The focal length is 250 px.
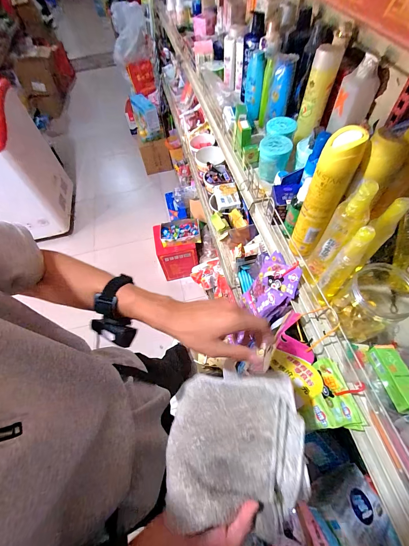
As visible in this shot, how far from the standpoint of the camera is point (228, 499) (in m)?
0.303

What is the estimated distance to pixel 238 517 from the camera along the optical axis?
0.978 feet

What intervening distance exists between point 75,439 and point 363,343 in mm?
440

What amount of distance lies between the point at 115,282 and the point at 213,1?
4.772 feet

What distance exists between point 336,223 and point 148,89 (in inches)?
106.84

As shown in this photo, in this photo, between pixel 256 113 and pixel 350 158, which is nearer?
pixel 350 158

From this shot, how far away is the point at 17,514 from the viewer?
0.217 m

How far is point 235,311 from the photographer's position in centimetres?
34.4

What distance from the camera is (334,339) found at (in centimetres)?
42.4

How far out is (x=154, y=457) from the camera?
1.388ft

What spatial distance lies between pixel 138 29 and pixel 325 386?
2877mm

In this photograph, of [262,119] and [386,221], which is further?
[262,119]

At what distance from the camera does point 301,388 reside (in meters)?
0.453

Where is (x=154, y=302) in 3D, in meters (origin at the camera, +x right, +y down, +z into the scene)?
(-0.072, 0.042, 0.361)

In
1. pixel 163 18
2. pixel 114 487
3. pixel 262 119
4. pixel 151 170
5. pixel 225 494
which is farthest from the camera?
pixel 151 170

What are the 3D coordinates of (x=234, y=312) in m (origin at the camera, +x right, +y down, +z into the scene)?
(0.040, 0.054, 0.343)

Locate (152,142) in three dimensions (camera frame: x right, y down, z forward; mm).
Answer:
(-437, -1090, 2093)

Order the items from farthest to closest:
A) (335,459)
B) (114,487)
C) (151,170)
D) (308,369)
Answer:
(151,170) → (335,459) → (308,369) → (114,487)

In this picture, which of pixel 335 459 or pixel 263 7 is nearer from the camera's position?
pixel 335 459

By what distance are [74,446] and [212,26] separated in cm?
162.3

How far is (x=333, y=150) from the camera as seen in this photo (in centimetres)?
33.6

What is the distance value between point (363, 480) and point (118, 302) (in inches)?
25.66

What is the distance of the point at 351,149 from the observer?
1.059 ft
